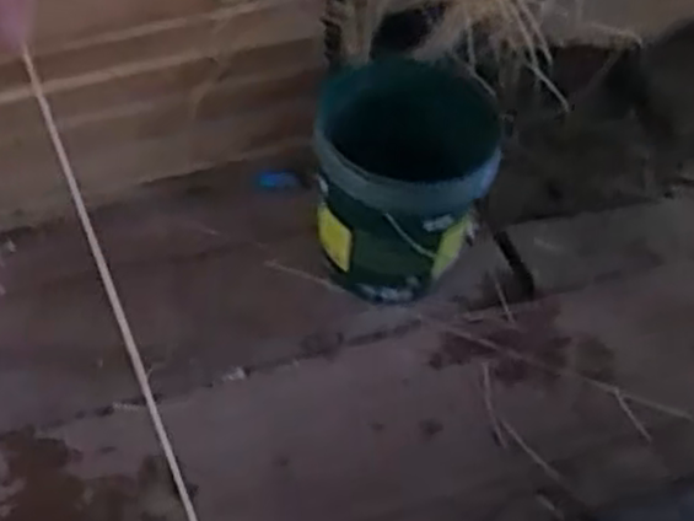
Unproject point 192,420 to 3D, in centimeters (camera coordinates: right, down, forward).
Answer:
(-23.0, 23.9, 139.8)

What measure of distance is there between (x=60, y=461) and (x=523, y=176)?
3.904 ft

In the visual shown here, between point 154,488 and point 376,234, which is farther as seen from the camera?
point 376,234

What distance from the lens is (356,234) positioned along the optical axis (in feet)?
5.00

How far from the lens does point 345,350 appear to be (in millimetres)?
1561

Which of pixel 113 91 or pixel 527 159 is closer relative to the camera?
pixel 113 91

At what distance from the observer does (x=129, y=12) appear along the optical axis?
1580mm

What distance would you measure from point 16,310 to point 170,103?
0.43 metres

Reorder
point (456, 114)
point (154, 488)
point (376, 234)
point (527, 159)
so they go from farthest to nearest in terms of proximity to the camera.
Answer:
point (527, 159)
point (456, 114)
point (376, 234)
point (154, 488)

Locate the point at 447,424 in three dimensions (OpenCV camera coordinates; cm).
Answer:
(16.1, 26.3, 151.7)

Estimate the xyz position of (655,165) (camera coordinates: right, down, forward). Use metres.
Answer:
(0.669, -0.207, 2.070)

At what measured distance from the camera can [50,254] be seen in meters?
1.60

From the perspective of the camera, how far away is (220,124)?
1678 mm

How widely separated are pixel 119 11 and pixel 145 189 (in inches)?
12.15

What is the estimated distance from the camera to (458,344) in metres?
1.58

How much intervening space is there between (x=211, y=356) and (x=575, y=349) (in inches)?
23.81

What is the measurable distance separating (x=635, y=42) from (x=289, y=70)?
23.70 inches

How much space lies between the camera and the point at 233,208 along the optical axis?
1693 mm

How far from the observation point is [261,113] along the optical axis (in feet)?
5.61

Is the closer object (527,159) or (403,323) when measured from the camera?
(403,323)

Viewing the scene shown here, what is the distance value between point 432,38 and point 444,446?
2.311 feet

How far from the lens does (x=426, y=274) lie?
1.61 metres

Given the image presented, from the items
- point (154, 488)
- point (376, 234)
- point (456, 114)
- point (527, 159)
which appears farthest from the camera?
point (527, 159)
